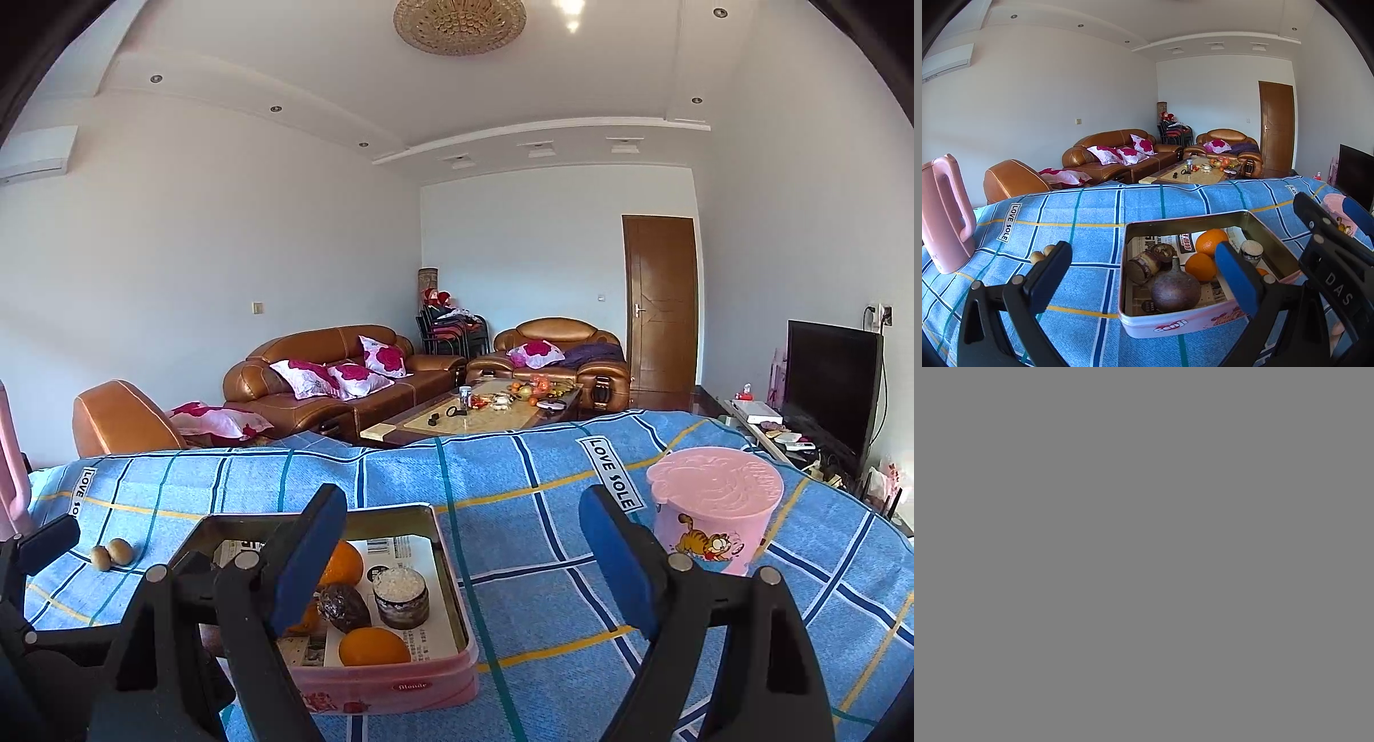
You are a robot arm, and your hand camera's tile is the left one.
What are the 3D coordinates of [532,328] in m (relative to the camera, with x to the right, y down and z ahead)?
(0.798, -0.720, 3.816)

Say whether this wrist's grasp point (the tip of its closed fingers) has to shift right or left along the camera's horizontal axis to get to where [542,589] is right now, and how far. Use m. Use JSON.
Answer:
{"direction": "right", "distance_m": 0.058}

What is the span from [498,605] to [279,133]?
359.7cm

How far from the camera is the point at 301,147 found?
2.47 meters

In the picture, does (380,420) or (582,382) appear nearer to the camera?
(380,420)

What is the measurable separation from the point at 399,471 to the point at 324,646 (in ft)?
0.59

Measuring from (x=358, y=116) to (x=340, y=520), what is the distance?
3.65 metres

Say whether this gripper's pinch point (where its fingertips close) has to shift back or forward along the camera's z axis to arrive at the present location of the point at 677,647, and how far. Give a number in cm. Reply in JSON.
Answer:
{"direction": "back", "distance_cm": 8.3}

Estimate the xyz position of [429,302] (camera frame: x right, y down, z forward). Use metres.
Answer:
(-0.365, -1.084, 4.086)

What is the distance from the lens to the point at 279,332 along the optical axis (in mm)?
2606

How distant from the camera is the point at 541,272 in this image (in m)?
4.01

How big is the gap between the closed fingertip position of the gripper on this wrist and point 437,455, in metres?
0.21

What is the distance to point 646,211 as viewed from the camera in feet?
11.11

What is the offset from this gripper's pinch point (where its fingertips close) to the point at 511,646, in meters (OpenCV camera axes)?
(0.030, 0.119, 0.044)

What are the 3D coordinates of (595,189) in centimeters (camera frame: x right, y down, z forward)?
(163.8, -249.0, 355.2)

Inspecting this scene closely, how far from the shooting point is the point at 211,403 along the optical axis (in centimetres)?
206.6

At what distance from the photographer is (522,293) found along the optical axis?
4.13m

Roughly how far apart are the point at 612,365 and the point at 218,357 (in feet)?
10.77

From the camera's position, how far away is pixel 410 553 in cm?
26.3

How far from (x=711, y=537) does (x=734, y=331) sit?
11.830 ft

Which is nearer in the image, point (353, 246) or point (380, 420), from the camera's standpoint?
point (380, 420)

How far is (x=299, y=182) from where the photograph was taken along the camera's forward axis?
8.453 feet

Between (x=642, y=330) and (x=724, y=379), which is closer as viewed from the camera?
(x=724, y=379)

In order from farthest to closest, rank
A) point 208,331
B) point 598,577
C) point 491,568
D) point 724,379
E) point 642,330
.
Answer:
1. point 642,330
2. point 724,379
3. point 208,331
4. point 491,568
5. point 598,577

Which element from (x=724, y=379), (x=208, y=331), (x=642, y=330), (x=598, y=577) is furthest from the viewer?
(x=642, y=330)

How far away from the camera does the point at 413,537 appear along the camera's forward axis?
0.27 meters

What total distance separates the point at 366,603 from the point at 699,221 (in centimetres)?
470.3
